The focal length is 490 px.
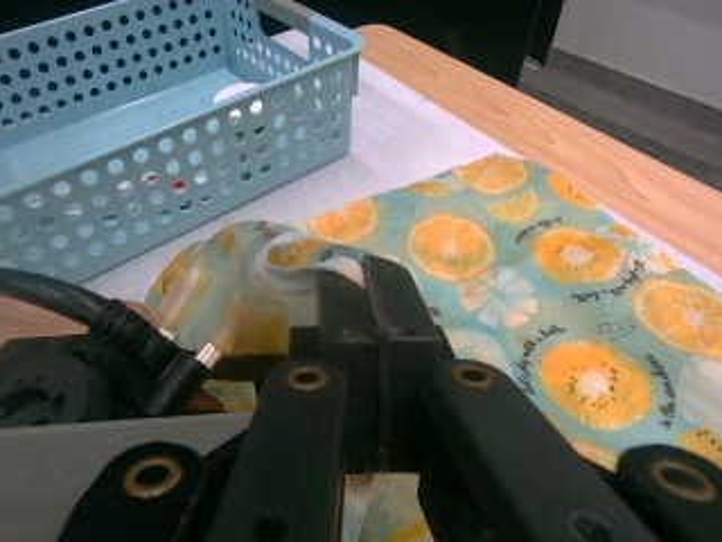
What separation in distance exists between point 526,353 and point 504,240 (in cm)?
7.8

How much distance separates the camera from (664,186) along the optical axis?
1.220ft

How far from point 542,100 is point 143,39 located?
147.1 cm

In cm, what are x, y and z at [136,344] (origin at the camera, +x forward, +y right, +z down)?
(11.5, -5.5, 1.8)

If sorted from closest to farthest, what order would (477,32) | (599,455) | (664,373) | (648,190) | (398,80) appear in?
(599,455) < (664,373) < (648,190) < (398,80) < (477,32)

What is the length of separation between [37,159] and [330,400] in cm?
41.3

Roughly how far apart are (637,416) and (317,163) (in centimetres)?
24.4

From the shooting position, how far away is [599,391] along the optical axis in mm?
238

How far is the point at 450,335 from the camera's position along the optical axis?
0.257 metres

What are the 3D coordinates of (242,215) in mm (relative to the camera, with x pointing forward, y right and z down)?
(327, -81, -37)

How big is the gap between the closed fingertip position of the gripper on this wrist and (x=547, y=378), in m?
0.164

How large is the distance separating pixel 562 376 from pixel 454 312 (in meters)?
0.060

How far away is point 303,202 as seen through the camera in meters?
0.336

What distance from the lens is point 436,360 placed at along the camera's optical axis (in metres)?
0.082

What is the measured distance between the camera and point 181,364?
0.124 m

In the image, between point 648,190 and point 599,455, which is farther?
point 648,190

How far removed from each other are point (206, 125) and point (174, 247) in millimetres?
83

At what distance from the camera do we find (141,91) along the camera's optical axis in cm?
42.7

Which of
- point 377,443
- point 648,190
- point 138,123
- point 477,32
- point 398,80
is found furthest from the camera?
point 477,32

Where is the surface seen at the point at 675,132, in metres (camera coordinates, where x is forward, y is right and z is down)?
(1.471, 0.887, -0.394)

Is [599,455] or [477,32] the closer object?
[599,455]

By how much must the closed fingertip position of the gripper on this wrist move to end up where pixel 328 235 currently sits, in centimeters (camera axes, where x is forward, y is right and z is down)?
(18.7, -1.9, -2.8)

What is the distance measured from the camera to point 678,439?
0.734 feet

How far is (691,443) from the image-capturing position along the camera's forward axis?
8.86 inches

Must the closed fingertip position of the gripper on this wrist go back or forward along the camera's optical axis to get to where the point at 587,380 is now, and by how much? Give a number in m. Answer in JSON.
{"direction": "forward", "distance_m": 0.129}

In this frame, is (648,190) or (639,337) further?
(648,190)

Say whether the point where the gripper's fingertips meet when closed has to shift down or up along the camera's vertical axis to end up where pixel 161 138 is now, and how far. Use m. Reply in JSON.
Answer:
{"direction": "up", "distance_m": 0.078}
